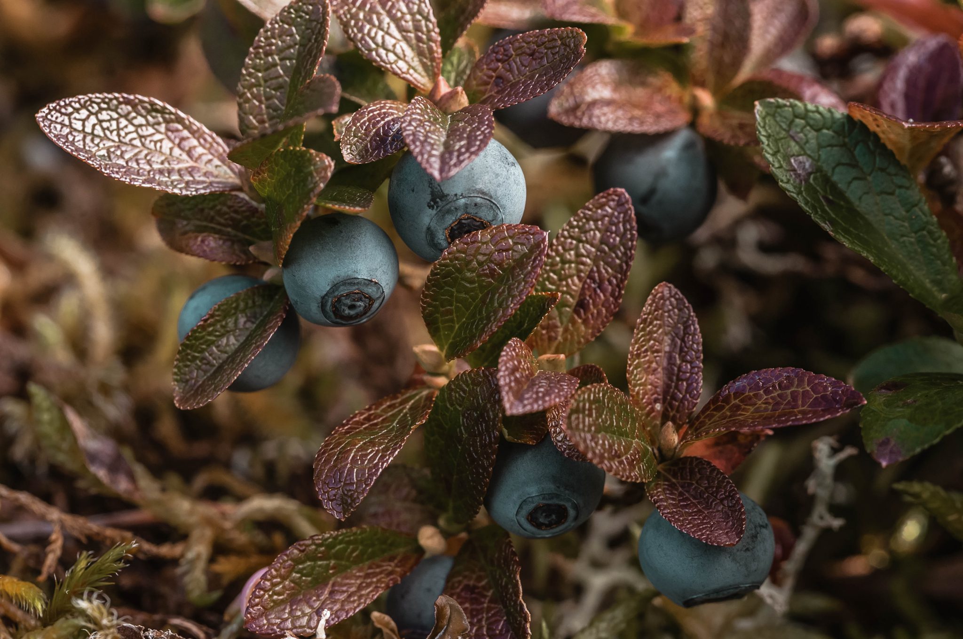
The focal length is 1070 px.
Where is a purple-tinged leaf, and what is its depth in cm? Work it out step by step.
Position in the image: (141, 142)
Endpoints: (41, 109), (237, 174)
Size in pixels = sqrt((237 - 41)^2 + (174 - 109)^2) = 206 px
True size ≈ 1.4 cm
Depth = focal length * true size / size in pixels = 1070 * 1.4 / 206 = 7.3 cm
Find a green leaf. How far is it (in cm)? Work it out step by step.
Position in the image: (464, 442)
Endpoints: (454, 523), (472, 369)
Size in pixels = sqrt((472 - 454)^2 + (523 - 369)^2) = 155 px
True size ≈ 1.0 cm
Depth = focal length * true size / size in pixels = 1070 * 1.0 / 155 = 6.9 cm
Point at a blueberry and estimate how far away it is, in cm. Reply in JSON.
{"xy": [454, 200], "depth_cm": 7.0}
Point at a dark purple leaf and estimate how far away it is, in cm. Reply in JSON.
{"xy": [698, 501], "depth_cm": 6.9}
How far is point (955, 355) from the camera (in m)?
0.080
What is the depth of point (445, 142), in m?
0.066
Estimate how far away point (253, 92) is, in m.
0.072
